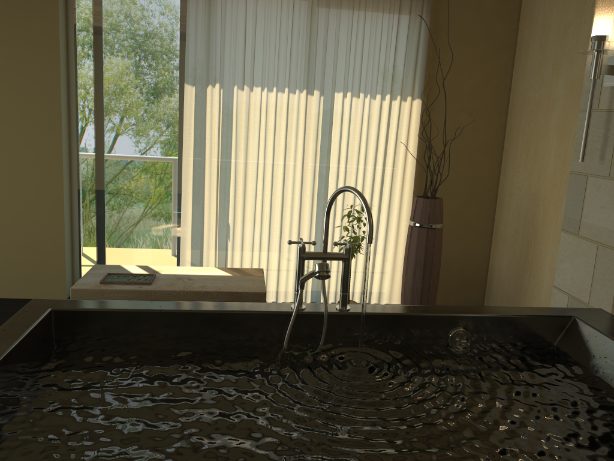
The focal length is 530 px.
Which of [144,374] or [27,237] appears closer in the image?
[144,374]

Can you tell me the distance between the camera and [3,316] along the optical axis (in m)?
3.59

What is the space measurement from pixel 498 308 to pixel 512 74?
262cm

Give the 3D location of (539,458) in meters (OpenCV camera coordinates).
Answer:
(0.57, 0.57, 1.29)

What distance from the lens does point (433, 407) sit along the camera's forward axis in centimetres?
151

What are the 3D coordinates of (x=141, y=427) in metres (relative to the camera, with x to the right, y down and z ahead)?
(-0.41, 0.51, 1.32)

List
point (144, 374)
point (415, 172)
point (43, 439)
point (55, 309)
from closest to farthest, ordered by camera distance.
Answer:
point (43, 439), point (144, 374), point (55, 309), point (415, 172)

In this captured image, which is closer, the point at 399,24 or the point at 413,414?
the point at 413,414

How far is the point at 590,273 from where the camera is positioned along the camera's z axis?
101 inches

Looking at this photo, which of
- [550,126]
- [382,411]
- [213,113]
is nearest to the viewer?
[382,411]

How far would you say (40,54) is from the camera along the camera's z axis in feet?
12.0

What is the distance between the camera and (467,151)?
4.12 metres

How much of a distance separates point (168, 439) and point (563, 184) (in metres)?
2.95

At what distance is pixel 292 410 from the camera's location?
144 cm

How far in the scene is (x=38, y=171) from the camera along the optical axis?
3790 mm

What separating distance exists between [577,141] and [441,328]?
1416 mm

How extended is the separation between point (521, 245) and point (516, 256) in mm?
107

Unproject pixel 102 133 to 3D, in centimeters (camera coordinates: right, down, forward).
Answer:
(-152, -66, 395)

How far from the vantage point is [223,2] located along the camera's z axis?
3674mm

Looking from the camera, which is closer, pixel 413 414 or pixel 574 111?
pixel 413 414

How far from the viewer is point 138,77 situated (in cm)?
390

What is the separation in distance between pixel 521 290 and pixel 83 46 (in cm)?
360

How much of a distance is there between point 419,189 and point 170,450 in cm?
323
